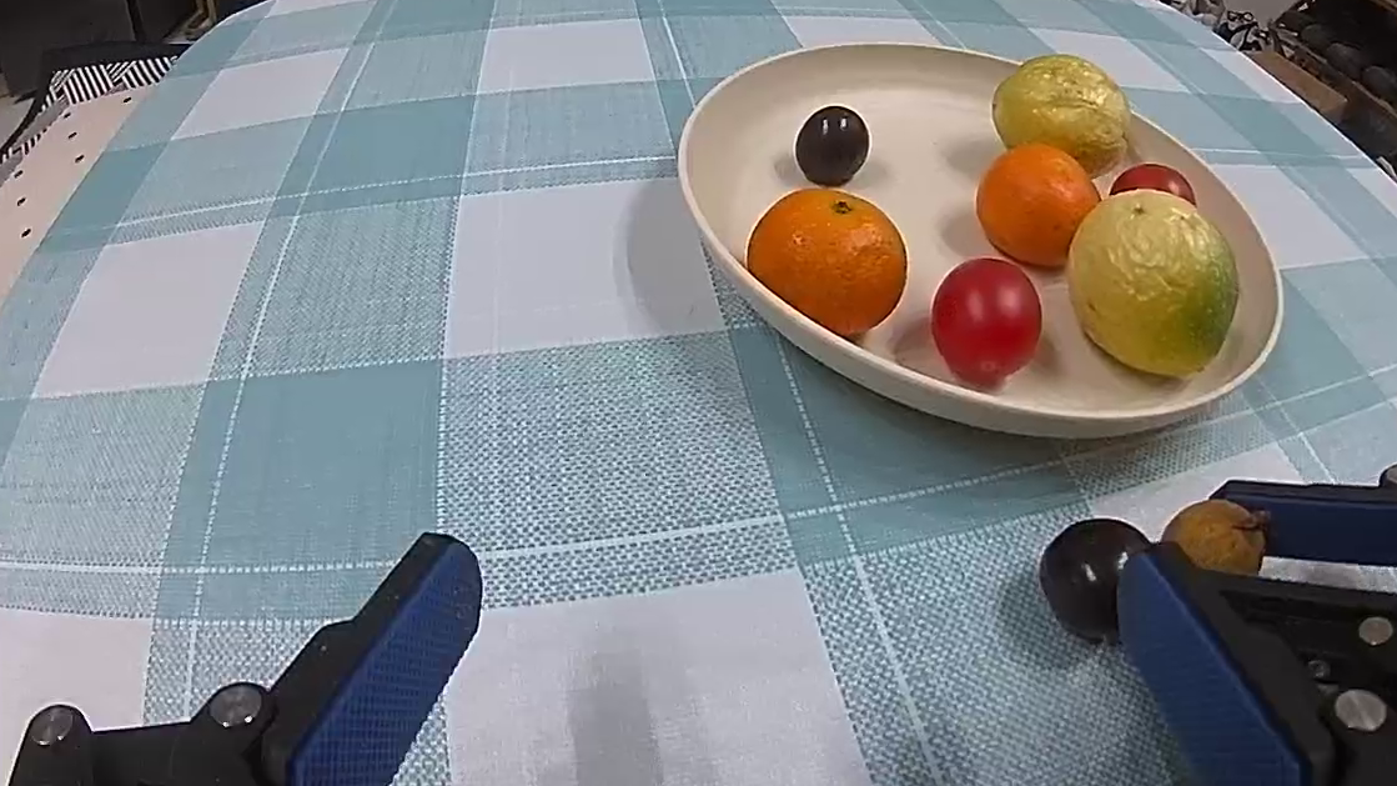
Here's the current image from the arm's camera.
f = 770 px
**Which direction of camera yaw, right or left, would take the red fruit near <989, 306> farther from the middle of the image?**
left

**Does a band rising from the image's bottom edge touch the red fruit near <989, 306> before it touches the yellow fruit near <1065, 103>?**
yes

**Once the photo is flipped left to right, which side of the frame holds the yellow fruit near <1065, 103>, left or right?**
left

